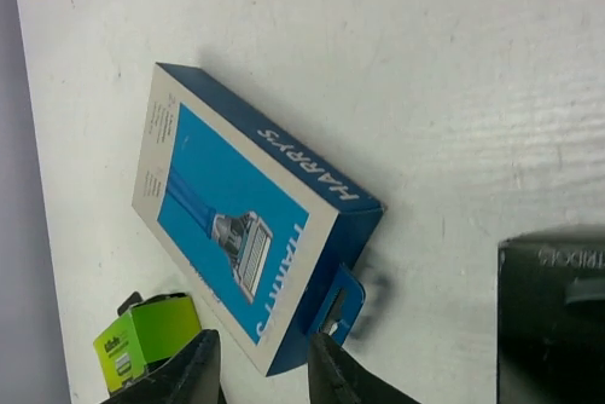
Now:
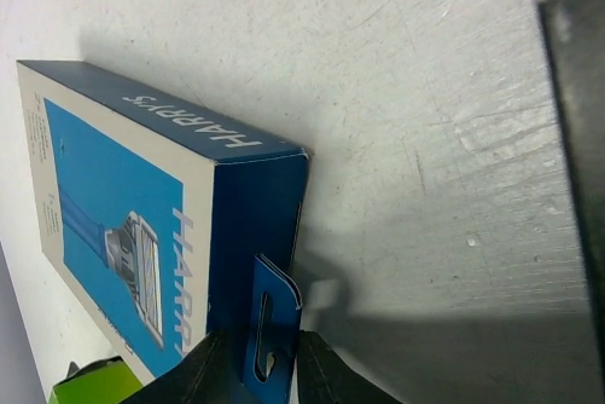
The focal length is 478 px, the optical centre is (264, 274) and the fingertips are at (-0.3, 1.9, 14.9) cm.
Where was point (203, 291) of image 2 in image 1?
[304, 279]
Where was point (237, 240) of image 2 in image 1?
[334, 250]
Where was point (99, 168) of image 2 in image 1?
[228, 170]
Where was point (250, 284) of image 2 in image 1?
[331, 280]
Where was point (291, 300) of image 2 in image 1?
[359, 296]
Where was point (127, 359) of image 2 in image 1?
[209, 304]
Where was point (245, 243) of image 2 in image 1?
[337, 256]
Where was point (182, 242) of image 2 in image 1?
[296, 246]
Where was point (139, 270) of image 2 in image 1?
[245, 250]
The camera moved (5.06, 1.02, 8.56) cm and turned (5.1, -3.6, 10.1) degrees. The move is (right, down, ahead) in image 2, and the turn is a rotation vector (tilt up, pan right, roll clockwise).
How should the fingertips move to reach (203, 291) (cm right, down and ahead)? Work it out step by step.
In image 1: (304, 279)
Lens distortion: small
Without the rotation = (304, 279) rotated by (-5.1, 3.6, -10.1) degrees = (339, 312)
Shift in x = 339 - 203 = 136 px
Pixels from centre = 339 - 264 = 75 px
Depth = (focal length · move right - pixels from centre · move ahead) / shift = (478 · 5.06 - 75 · 8.56) / 136 = (2418.68 - 642) / 136 = 1776.68 / 136 = 13.1 cm
Right of the camera = (x - centre x) · depth / focal length = (203 - 264) · 13.1 / 478 = -1.7 cm
Down from the camera = (y - centre y) · depth / focal length = (291 - 274) · 13.1 / 478 = 0.5 cm
Offset = (right, down, depth) - fingertips = (-1.7, 0.5, 13.1) - (-0.3, 1.9, 14.9) = (-1.4, -1.4, -1.8) cm
Would the fingertips close on that exact spot? no
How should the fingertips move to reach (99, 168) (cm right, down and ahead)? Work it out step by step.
In image 1: (228, 170)
Lens distortion: small
Without the rotation = (228, 170) rotated by (-5.1, 3.6, -10.1) degrees = (245, 219)
Shift in x = 245 - 99 = 146 px
Pixels from centre = 245 - 264 = -19 px
Depth = (focal length · move right - pixels from centre · move ahead) / shift = (478 · 5.06 - (-19) · 8.56) / 146 = (2418.68 - (-162.64)) / 146 = 2581.32 / 146 = 17.7 cm
Right of the camera = (x - centre x) · depth / focal length = (99 - 264) · 17.7 / 478 = -6.1 cm
Down from the camera = (y - centre y) · depth / focal length = (168 - 274) · 17.7 / 478 = -3.9 cm
Offset = (right, down, depth) - fingertips = (-6.1, -3.9, 17.7) - (-0.3, 1.9, 14.9) = (-5.8, -5.8, 2.8) cm
Would the fingertips close on that exact spot? no
